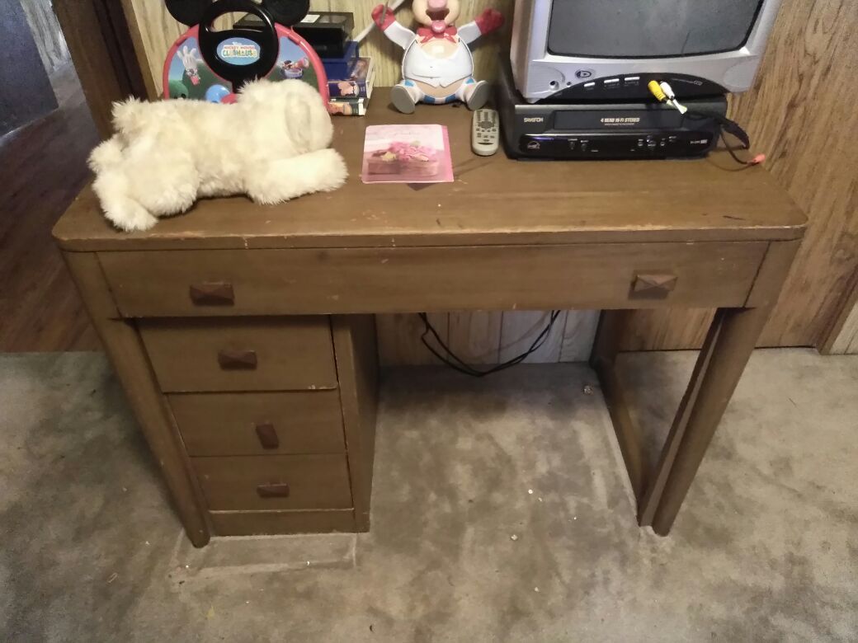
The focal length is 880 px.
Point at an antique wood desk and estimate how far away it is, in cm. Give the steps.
Pixel: (352, 255)
Edges: (115, 363), (800, 234)
Apparent span = √((800 − 115)² + (363 − 234)²) = 697 px
Real span ≈ 101.2 cm
Depth = focal length × real span / apparent span = 880 × 101.2 / 697 = 127.8 cm
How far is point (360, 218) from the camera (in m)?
1.224
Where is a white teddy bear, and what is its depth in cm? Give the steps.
Pixel: (215, 152)
Edges: (97, 173), (331, 132)
Apparent span = √((331 − 97)² + (173 − 132)²) = 238 px
Real span ≈ 33.9 cm
Depth = focal length × real span / apparent span = 880 × 33.9 / 238 = 125.3 cm
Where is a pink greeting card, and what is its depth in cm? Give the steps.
Pixel: (407, 154)
Edges: (364, 153), (450, 156)
Apparent span = √((450 − 364)² + (156 − 153)²) = 86 px
Real span ≈ 13.2 cm
Depth = focal length × real span / apparent span = 880 × 13.2 / 86 = 135.1 cm
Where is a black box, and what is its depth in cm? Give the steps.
Pixel: (603, 128)
Edges: (500, 123), (720, 133)
Apparent span = √((720 − 500)² + (133 − 123)²) = 220 px
Real span ≈ 33.3 cm
Depth = focal length × real span / apparent span = 880 × 33.3 / 220 = 133.2 cm
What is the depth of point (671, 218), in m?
1.225
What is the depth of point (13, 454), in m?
1.863
